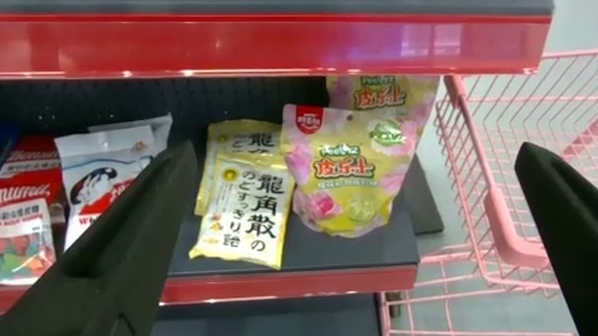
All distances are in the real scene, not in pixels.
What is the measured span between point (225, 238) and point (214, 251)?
0.02 metres

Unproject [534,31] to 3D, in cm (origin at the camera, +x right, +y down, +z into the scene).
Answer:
(17.0, -9.9, 28.5)

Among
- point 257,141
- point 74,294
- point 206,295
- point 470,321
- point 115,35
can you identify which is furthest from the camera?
point 470,321

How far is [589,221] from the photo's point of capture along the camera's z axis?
90 mm

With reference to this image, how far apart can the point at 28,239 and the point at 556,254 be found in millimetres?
671

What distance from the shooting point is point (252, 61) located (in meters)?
0.27

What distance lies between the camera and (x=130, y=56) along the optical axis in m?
0.27

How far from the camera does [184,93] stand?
0.72 m

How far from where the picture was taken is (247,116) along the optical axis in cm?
76.4

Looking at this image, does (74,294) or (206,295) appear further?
(206,295)

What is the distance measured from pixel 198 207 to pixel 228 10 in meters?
0.42

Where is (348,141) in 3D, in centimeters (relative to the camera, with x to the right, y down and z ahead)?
(6.4, -3.3, 52.6)

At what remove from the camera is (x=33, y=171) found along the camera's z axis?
0.66 meters

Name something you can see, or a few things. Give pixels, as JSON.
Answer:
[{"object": "pink cart", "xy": [484, 201]}]

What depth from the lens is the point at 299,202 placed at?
613mm

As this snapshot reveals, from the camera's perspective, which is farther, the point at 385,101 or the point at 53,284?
the point at 385,101

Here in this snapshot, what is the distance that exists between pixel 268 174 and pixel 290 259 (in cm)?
14.5

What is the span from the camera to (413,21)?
273 mm
